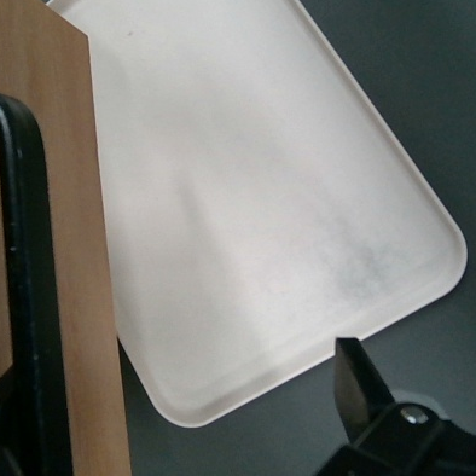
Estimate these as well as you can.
Tell me if the black bar at pixel <29, 294> is further right than the fingers. Return a boolean.
False

distance from camera to the black bar at pixel <29, 294>, in metres? Reply in plain English.
The distance between the lens and the black bar at pixel <29, 294> is 0.120 metres.

